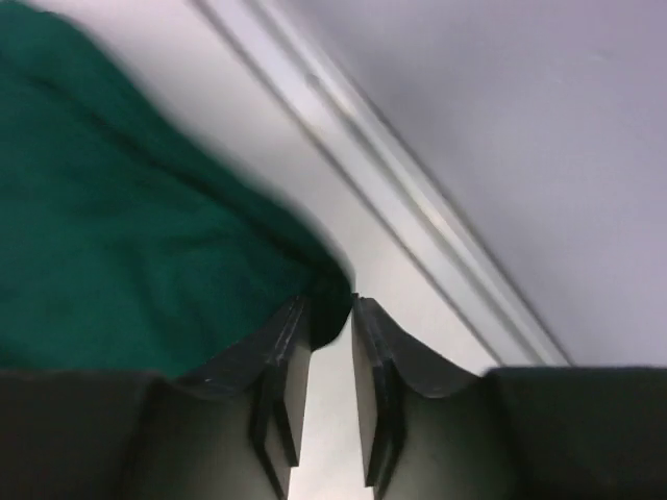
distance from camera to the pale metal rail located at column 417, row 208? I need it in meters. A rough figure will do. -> I'd estimate 0.31 meters.
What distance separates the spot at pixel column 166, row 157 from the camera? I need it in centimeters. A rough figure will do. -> 27 centimeters.
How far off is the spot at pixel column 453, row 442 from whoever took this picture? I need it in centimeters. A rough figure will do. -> Roughly 4 centimeters.
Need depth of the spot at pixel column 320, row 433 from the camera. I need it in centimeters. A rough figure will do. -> The camera is 30 centimeters from the spot at pixel column 320, row 433.
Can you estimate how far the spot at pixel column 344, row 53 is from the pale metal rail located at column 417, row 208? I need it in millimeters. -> Roughly 125 millimeters in a straight line.
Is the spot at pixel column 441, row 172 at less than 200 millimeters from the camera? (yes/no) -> no
